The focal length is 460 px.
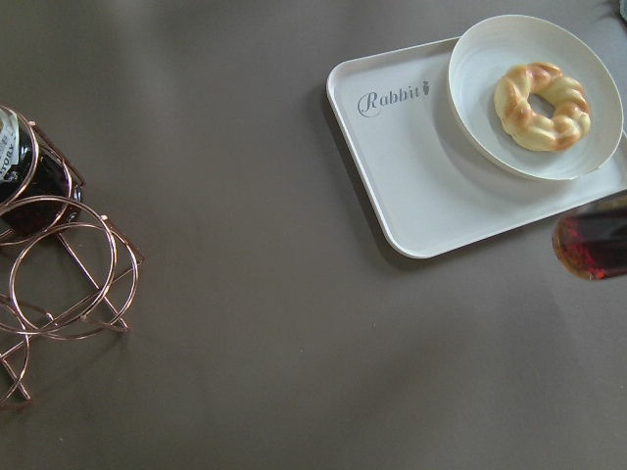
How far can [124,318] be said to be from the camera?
1.245ft

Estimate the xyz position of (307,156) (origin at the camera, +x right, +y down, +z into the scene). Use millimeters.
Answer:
(-7, -80, 447)

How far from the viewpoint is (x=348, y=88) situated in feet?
1.554

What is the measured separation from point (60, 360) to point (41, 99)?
241 mm

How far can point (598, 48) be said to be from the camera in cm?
54.6

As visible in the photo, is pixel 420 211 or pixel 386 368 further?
pixel 420 211

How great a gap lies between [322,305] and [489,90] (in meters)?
0.300

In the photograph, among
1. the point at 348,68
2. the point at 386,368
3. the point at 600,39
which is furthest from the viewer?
the point at 600,39

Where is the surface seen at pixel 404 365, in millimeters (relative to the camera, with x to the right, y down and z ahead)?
(79, 113, 401)

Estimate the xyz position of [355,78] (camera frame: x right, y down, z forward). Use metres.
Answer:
(0.043, -0.167, 0.479)

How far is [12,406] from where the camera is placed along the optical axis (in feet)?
1.145

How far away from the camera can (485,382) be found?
40.7cm

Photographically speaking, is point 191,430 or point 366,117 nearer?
point 191,430

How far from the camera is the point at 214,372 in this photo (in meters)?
0.377

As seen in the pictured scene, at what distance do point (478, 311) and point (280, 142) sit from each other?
248mm

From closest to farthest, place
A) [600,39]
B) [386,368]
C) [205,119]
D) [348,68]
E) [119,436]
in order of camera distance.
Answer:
[119,436], [386,368], [205,119], [348,68], [600,39]

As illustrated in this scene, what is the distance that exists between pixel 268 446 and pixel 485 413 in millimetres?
190

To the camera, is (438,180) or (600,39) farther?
(600,39)

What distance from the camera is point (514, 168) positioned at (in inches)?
17.47

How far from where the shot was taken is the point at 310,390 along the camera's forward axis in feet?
1.260

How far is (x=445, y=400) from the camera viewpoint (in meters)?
0.397

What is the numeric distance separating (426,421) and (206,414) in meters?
0.185

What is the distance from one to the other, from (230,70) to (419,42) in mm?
213
